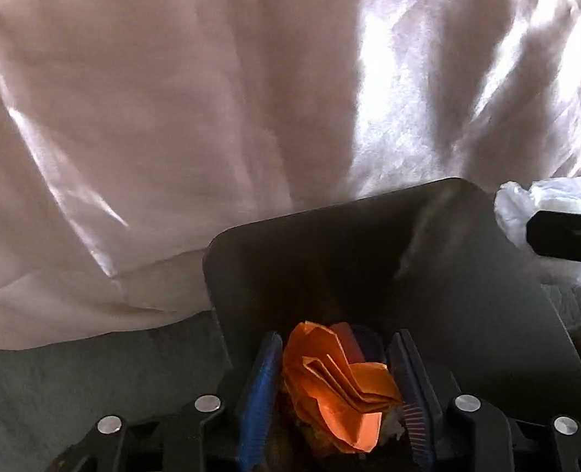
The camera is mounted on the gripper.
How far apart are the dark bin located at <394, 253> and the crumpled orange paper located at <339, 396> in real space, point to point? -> 19.6 centimetres
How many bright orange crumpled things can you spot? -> There is one bright orange crumpled thing.
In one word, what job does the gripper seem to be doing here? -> Tidying
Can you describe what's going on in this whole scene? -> A gripper is reaching over a dark container, with a crumpled orange item between its dark fingers. Shiny, pale pinkish fabric hangs or lies behind the container, and something white and crumpled is at the right edge. The surface at the lower left is dark grey.
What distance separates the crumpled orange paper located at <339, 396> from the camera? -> 9.6 centimetres
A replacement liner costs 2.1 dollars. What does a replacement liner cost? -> A replacement liner costs 2.1 dollars.
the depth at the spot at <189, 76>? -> 12.4 centimetres
